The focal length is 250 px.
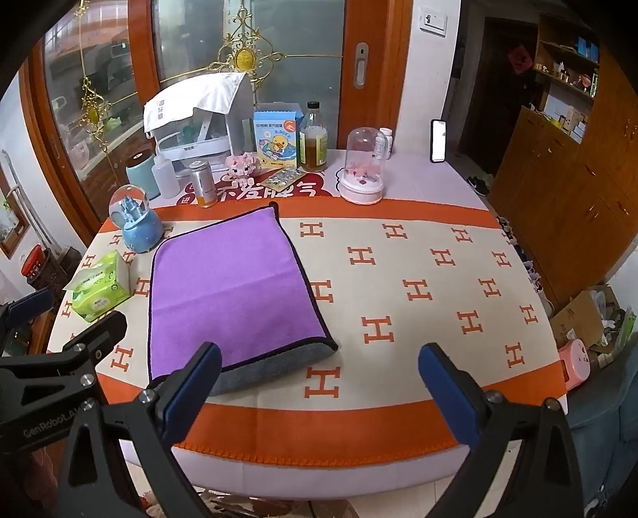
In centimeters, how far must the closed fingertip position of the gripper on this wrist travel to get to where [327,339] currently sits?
19.5

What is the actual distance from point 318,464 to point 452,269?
409 millimetres

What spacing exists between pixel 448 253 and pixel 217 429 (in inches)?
20.25

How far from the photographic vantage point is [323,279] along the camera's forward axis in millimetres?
411

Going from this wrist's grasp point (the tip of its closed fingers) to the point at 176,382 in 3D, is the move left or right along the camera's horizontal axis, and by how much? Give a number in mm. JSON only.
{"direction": "left", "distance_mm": 56}

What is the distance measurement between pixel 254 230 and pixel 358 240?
20.8 centimetres

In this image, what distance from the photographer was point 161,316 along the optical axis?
348mm

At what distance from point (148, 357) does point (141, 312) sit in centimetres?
9.6

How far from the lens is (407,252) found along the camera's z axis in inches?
17.86

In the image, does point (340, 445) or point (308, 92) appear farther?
point (308, 92)

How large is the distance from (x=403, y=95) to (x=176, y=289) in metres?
0.81

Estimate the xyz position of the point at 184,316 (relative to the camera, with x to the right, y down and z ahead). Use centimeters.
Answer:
(-22.1, 6.9, 35.1)

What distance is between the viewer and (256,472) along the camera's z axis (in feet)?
0.73

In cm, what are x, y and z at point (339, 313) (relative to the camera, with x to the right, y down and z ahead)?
(2.9, 6.2, 37.2)

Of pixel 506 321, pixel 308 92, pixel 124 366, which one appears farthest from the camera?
pixel 308 92

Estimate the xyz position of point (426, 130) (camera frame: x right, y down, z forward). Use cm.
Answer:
(36.6, -49.3, 67.6)

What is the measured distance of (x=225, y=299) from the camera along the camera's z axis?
37.5 centimetres

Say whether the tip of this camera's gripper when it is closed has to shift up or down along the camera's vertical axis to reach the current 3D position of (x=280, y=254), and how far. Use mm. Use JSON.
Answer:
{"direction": "up", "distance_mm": 71}

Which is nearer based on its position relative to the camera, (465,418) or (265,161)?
(465,418)

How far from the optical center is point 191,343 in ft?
1.06

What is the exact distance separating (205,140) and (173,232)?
0.935 ft

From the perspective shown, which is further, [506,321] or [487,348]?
[506,321]

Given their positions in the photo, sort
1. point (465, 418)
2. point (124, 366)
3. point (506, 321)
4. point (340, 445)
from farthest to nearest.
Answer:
point (506, 321), point (124, 366), point (340, 445), point (465, 418)

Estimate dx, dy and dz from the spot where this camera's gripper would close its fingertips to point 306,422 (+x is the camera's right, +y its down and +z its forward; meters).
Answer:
(-0.019, 0.154, 0.142)

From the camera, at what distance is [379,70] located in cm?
52.8

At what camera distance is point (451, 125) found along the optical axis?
2.39 metres

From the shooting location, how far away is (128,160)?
483 mm
